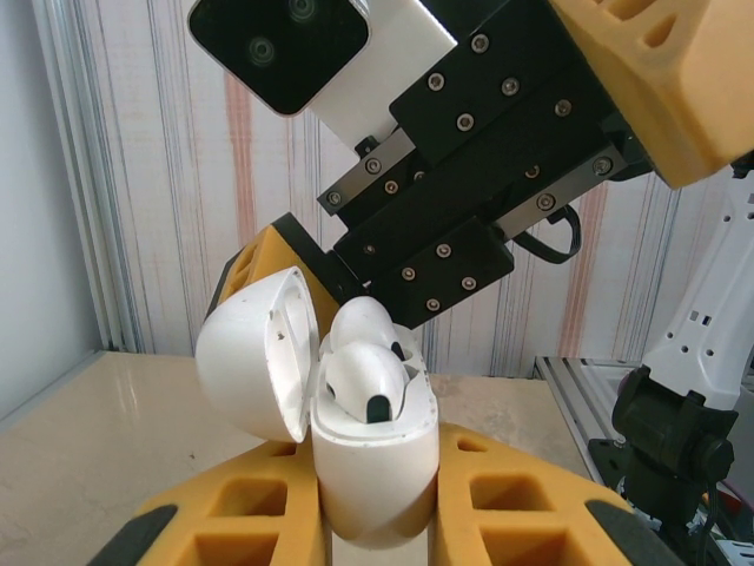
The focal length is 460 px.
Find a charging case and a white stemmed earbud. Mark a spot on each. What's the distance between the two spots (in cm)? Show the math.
Charging case: pixel (260, 354), depth ≈ 7.1 cm
White stemmed earbud: pixel (365, 376), depth ≈ 7.1 cm
Difference in the image plane ≈ 1.7 cm
Depth difference = 7.1 - 7.1 = 0.0 cm
Distance = √(difference in the image plane² + depth difference²) = √(1.7² + 0.0²) = 1.7 cm
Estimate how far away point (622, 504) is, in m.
0.06
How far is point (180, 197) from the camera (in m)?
0.73
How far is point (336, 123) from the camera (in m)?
0.17
